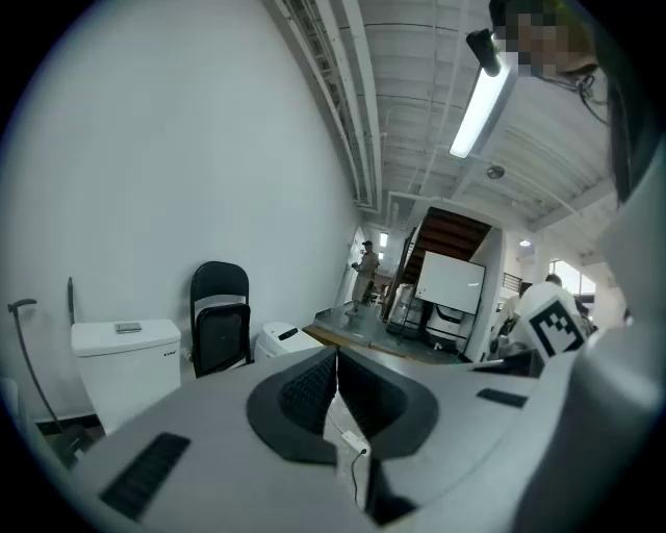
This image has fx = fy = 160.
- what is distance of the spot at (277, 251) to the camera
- The camera is 130.5 centimeters from the spot at (277, 251).
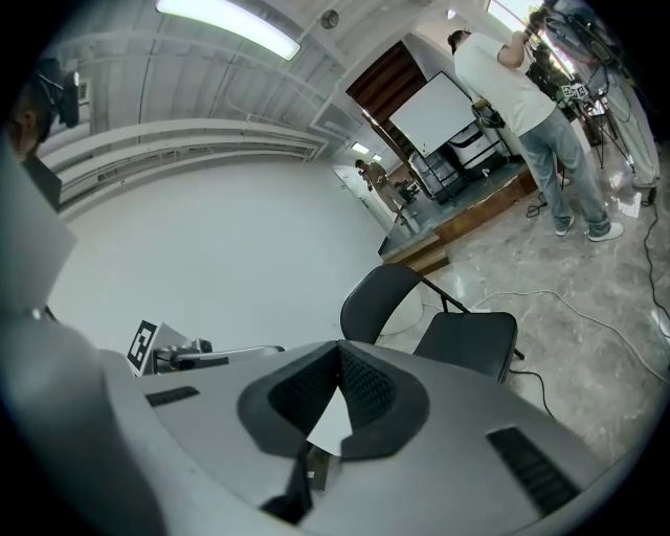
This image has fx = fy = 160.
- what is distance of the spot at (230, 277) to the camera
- The camera is 105.3 centimeters from the spot at (230, 277).
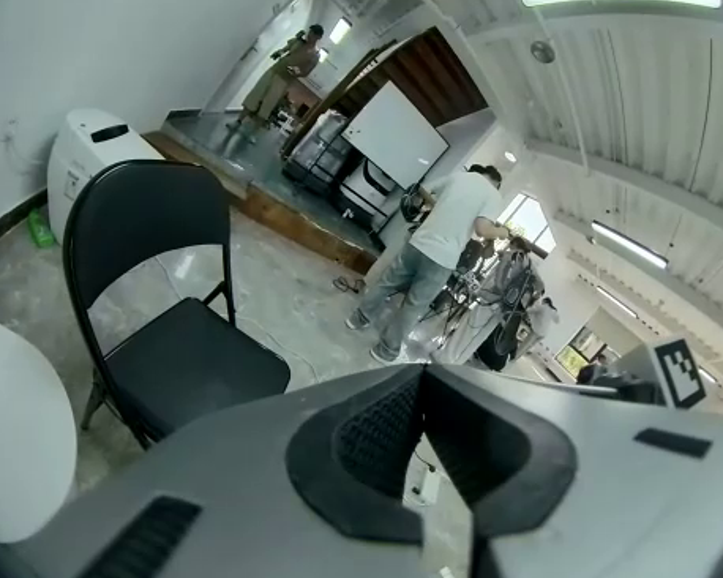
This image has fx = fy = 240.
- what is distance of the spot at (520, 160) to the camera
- The camera is 247.5 centimeters from the spot at (520, 160).
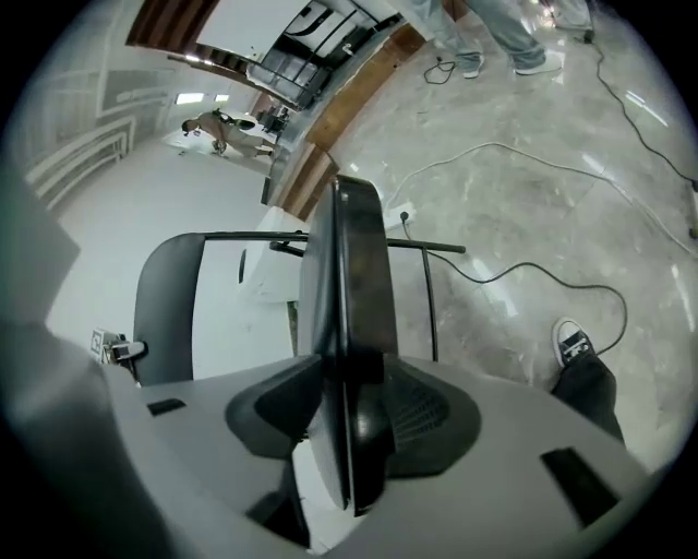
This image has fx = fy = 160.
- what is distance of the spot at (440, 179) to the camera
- The camera is 59.9 centimeters from the spot at (440, 179).
